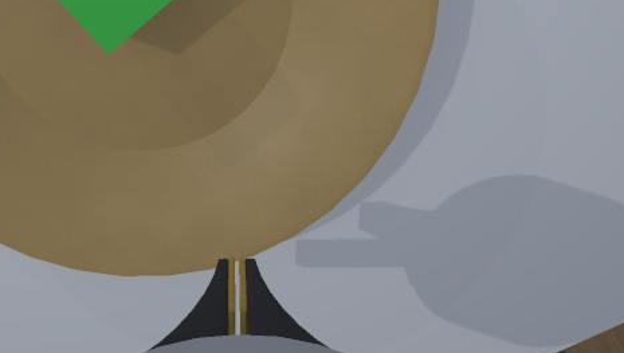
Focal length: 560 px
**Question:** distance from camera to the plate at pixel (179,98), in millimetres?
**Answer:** I'd estimate 179 mm.

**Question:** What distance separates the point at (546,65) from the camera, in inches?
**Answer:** Roughly 7.6 in from the viewpoint.

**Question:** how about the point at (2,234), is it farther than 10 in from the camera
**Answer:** No

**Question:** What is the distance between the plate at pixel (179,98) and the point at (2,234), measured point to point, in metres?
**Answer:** Close to 0.073 m.

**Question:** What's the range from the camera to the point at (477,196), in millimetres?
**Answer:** That's 213 mm.

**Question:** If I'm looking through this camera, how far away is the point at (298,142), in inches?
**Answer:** Roughly 7.1 in.

